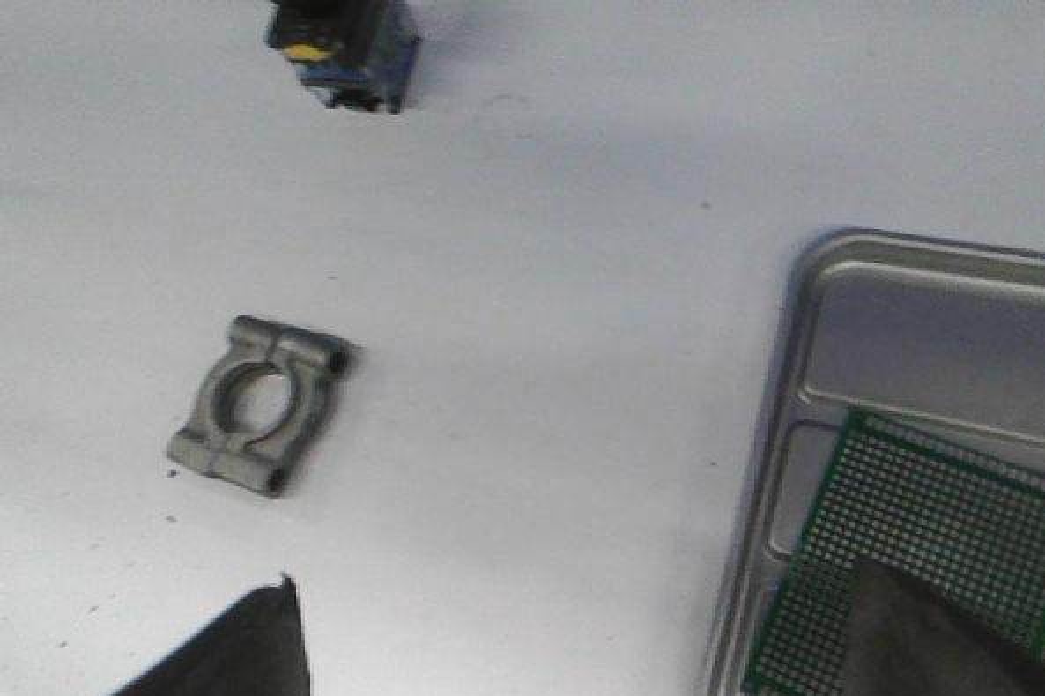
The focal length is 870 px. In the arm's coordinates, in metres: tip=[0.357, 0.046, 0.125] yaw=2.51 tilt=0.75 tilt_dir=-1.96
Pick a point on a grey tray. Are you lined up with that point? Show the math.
Grey tray: at (989, 348)
Spot straight below the gripper: (683, 686)
Error right in the image ≈ 0.088 m
Error up in the image ≈ 0.084 m
Image right, in the arm's axes = (cos(yaw), sin(yaw)) = (cos(2.51), sin(2.51)) = (-0.807, 0.590)
Image up, in the arm's axes = (-sin(yaw), cos(yaw)) = (-0.590, -0.807)
Move = error right * image right + error up * image up = 0.088 * (-0.807, 0.590) + 0.084 * (-0.590, -0.807) = (-0.121, -0.016) m
New position = tip + move = (0.357, 0.046) + (-0.121, -0.016) = (0.236, 0.030) m
Length of the move = sqrt((-0.121)^2 + (-0.016)^2) = 0.122 m
Lined up (within 0.02 m)? 0.122 >= 0.02, so no
